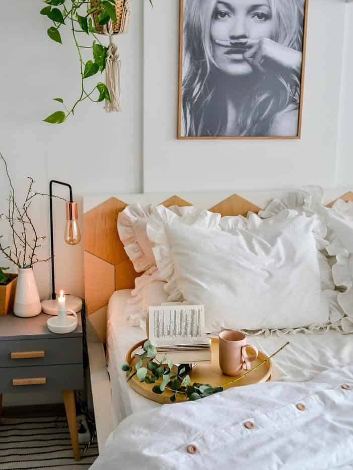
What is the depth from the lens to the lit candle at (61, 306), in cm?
223.0
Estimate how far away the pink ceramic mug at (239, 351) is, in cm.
167.8
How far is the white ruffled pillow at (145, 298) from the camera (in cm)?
225.4
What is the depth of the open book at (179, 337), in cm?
179.3
